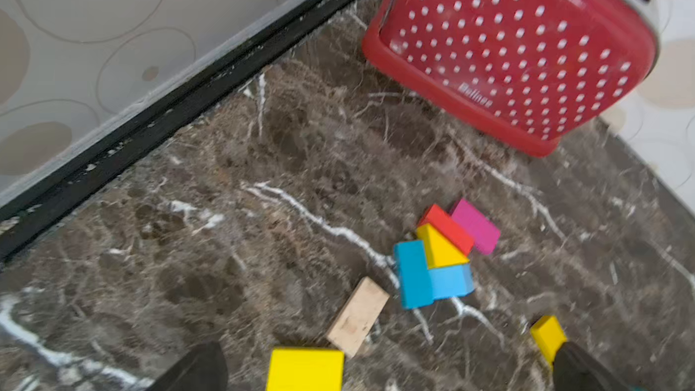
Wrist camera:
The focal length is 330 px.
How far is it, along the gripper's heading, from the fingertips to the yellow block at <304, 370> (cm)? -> 11.6 centimeters
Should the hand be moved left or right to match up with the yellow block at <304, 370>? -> left
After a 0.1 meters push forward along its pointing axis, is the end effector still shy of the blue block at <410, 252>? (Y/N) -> Y
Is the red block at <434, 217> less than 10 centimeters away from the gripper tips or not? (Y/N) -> N
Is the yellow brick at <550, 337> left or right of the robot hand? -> right
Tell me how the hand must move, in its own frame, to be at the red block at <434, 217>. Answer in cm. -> right by 5.3 centimeters, down by 11.6 centimeters and forward by 23.9 centimeters
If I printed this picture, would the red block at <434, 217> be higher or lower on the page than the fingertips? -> higher
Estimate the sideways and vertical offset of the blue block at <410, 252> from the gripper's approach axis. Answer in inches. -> right by 1.0 inches and down by 5.3 inches
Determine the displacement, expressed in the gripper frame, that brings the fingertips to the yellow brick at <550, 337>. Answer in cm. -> right by 18.1 centimeters, down by 22.8 centimeters and forward by 18.7 centimeters
